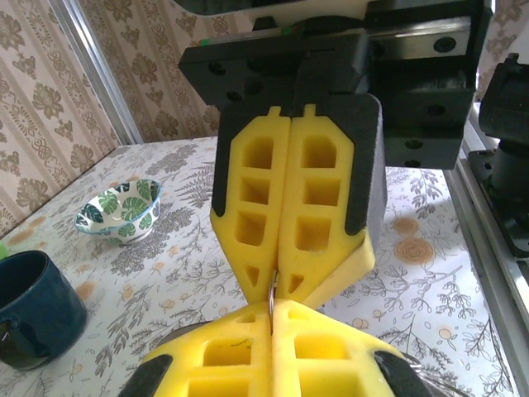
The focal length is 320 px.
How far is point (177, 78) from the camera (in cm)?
72.7
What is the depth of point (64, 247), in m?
0.487
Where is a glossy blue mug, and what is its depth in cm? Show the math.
Location: (43, 313)
Endpoints: (43, 252), (43, 363)
Size in the image = 363 - 252 = 111 px
Actual size ≈ 10.5 cm
Depth = focal length × actual size / size in the image = 320 × 10.5 / 111 = 30.3 cm
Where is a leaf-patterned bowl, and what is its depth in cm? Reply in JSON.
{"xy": [131, 222], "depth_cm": 41.0}
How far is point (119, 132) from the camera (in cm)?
82.3
